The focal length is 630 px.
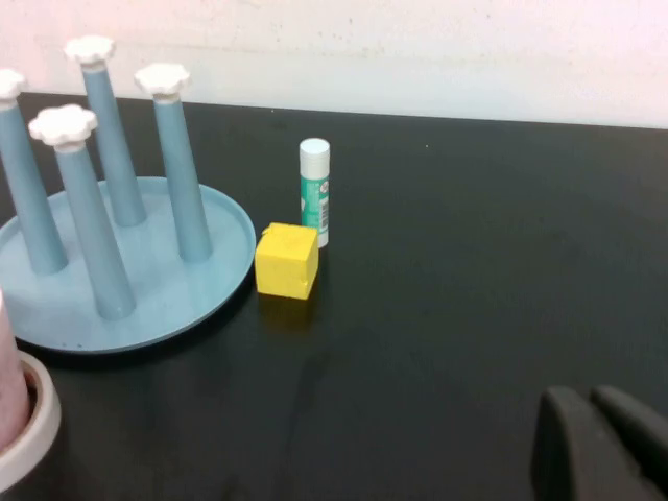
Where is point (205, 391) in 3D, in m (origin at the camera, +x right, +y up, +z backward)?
(-0.070, -0.078, -0.368)

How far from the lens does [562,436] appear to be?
9.8 centimetres

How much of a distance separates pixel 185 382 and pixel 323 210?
6.04 inches

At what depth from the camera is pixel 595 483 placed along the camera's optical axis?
83 millimetres

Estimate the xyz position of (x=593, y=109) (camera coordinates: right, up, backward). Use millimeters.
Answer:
(264, 148, -629)

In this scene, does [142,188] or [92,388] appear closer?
[92,388]

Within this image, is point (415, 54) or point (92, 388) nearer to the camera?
point (92, 388)

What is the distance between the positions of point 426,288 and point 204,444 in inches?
7.27

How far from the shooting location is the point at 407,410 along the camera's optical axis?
0.363 m

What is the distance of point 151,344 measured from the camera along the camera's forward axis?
0.393 m

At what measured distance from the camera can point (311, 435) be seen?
34.9cm

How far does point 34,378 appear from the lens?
1.129 feet

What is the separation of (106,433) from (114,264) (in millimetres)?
98

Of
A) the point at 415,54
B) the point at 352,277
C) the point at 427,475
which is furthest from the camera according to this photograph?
the point at 415,54

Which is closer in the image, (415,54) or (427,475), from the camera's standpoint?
(427,475)

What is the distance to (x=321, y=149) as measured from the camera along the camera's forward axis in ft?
1.375

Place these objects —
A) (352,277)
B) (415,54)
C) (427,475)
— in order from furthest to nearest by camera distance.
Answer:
(415,54), (352,277), (427,475)

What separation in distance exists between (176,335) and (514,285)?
233 mm

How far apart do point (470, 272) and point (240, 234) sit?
171mm

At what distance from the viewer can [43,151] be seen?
0.559 metres

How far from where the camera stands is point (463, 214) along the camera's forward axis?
506 millimetres

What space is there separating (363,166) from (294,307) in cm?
18.3

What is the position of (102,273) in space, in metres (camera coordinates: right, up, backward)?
(-0.133, -0.009, -0.377)
